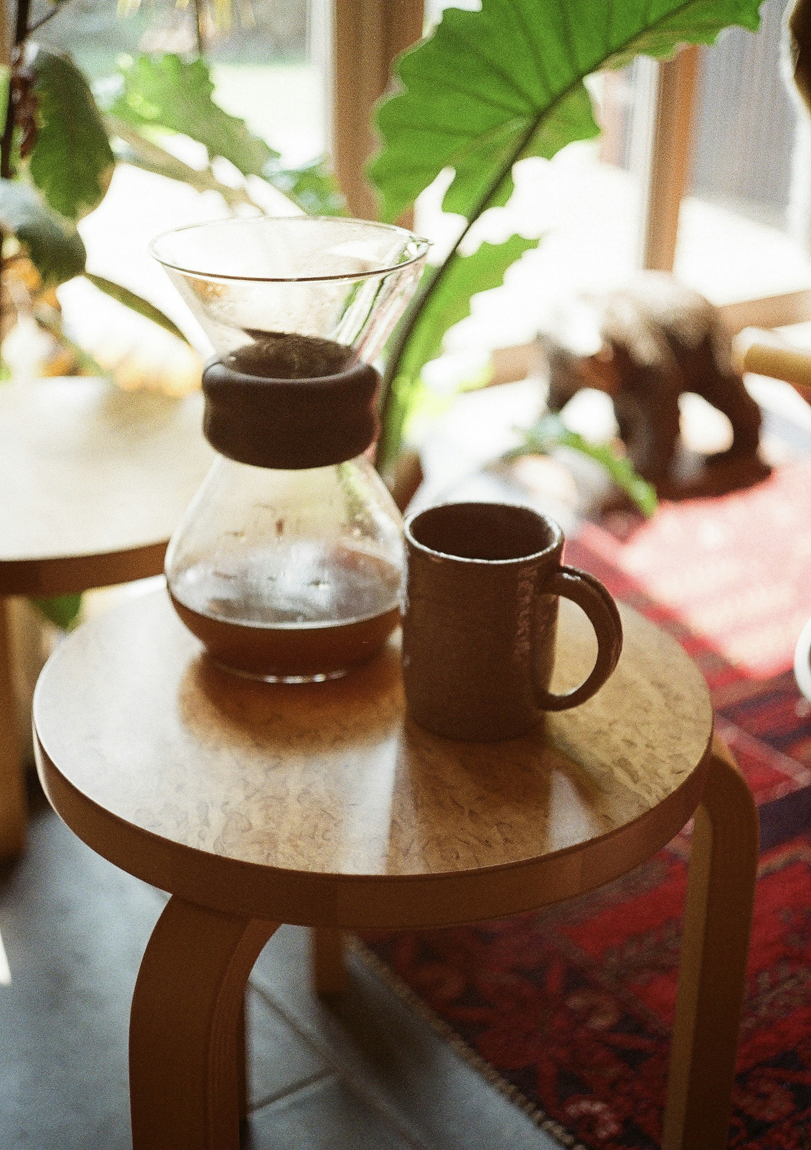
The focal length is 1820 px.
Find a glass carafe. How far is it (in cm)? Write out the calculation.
Pixel: (290, 444)
Opposite edges: (286, 679), (293, 216)
Apparent span = √((293 − 286)² + (679 − 216)²) = 463 px
Real span ≈ 24.8 cm
Depth = focal length × real span ÷ apparent span = 1820 × 24.8 ÷ 463 = 97.5 cm
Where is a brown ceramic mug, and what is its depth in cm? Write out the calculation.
Pixel: (492, 620)
Opposite edges: (490, 505), (495, 737)
Apparent span = √((495 − 490)² + (737 − 505)²) = 232 px
Real span ≈ 11.6 cm
Depth = focal length × real span ÷ apparent span = 1820 × 11.6 ÷ 232 = 91.0 cm
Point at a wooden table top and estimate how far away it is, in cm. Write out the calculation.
Pixel: (360, 780)
Opposite edges: (38, 761), (696, 794)
Apparent span = √((696 − 38)² + (794 − 761)²) = 659 px
Real span ≈ 32.7 cm
Depth = focal length × real span ÷ apparent span = 1820 × 32.7 ÷ 659 = 90.3 cm
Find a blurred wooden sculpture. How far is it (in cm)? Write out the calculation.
Pixel: (653, 377)
Opposite edges: (584, 297), (748, 483)
Apparent span = √((748 − 584)² + (483 − 297)²) = 248 px
Real span ≈ 30.6 cm
Depth = focal length × real span ÷ apparent span = 1820 × 30.6 ÷ 248 = 224.6 cm
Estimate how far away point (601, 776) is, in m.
0.905
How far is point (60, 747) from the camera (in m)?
0.919
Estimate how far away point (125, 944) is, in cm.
133.1
